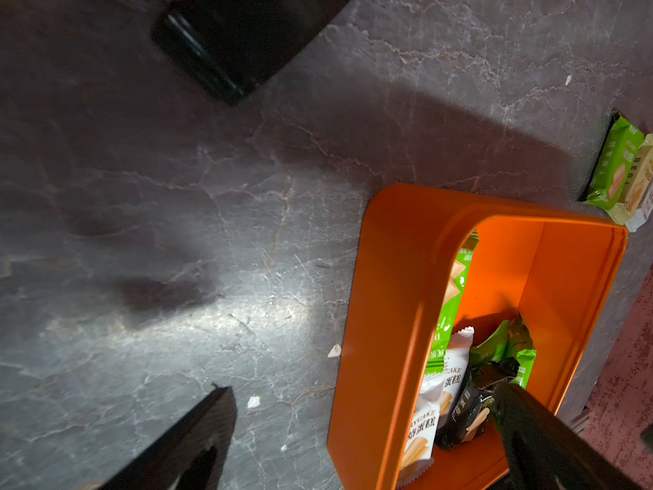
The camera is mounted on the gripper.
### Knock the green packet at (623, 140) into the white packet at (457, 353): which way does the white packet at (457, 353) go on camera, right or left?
left

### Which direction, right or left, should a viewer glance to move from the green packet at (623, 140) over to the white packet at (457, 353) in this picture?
left

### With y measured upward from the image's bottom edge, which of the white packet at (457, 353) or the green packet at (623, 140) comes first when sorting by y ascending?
the white packet

